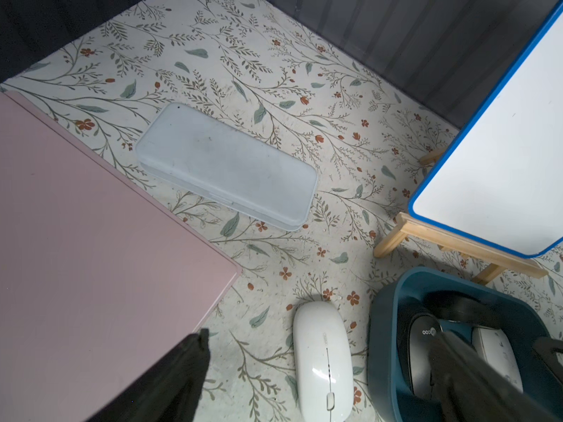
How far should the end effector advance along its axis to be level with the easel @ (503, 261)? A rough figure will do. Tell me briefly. Something like 178mm.
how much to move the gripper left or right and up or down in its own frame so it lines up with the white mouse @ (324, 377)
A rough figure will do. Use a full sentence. It's 8mm to the right and 154mm down in the gripper's frame.
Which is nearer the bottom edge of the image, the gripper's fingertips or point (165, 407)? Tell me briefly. Point (165, 407) is nearer the bottom of the image than the gripper's fingertips.
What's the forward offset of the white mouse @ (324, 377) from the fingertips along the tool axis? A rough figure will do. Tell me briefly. It's 76mm.
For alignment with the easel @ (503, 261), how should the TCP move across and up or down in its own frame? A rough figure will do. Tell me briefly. The gripper should go 237mm to the right and 101mm down.
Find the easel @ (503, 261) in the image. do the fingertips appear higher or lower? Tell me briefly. In the image, the fingertips appear lower than the easel @ (503, 261).
